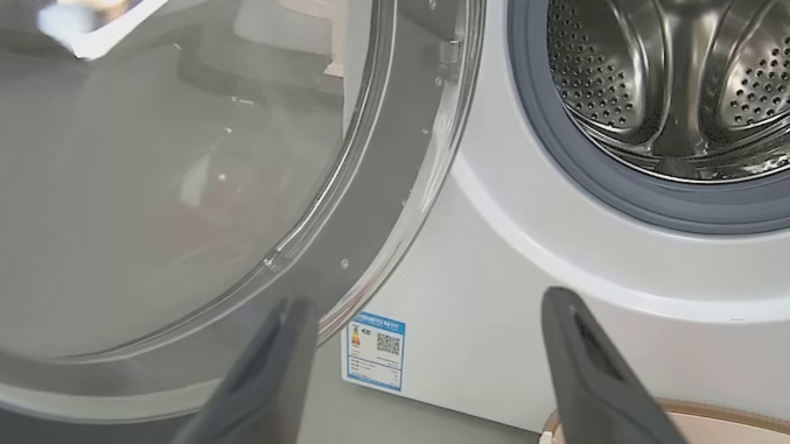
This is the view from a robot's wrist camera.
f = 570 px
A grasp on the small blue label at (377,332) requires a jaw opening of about 2.6 in.
